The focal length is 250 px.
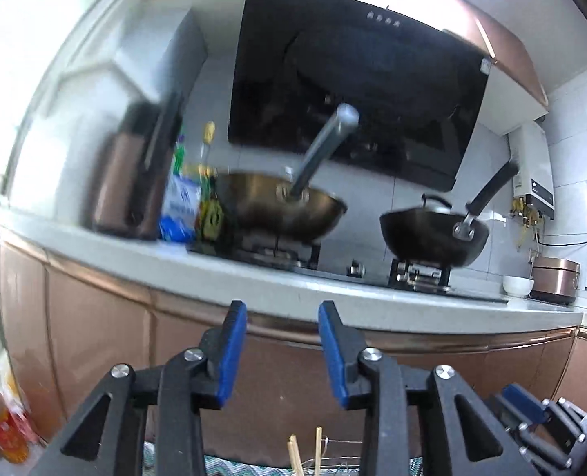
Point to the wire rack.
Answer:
(337, 466)

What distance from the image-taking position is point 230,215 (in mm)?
553

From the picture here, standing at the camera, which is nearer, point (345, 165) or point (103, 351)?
point (103, 351)

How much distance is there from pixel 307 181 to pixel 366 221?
21.23 inches

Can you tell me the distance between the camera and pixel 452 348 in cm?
31.1

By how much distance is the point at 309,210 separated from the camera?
50.0 centimetres

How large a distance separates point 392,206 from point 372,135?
278mm

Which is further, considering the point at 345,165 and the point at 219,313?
the point at 345,165

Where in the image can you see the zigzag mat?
(237, 475)

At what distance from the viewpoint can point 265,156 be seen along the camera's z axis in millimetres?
876

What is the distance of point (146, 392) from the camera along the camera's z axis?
5.8cm

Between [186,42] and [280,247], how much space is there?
32.99 inches

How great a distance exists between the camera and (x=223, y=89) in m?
0.876

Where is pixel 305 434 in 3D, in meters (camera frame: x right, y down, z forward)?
(0.023, 0.304, 0.300)

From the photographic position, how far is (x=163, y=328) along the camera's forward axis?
11.50 inches

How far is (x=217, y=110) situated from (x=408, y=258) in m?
0.859

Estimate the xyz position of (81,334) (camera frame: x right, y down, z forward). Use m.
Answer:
(-0.353, 0.161, 0.284)

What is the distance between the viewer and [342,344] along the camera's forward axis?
8.3cm

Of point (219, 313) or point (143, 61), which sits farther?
point (143, 61)
